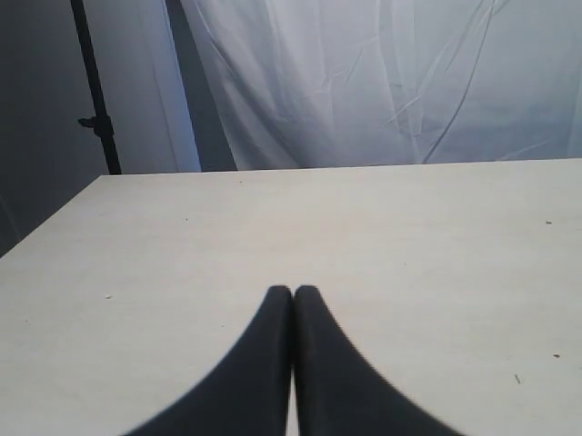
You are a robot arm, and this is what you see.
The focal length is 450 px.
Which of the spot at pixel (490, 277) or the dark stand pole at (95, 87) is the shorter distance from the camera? spot at pixel (490, 277)
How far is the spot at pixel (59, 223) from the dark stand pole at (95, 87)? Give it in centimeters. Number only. 27.8
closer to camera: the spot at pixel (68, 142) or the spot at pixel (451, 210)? spot at pixel (451, 210)
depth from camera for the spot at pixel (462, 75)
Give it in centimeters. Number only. 75.3
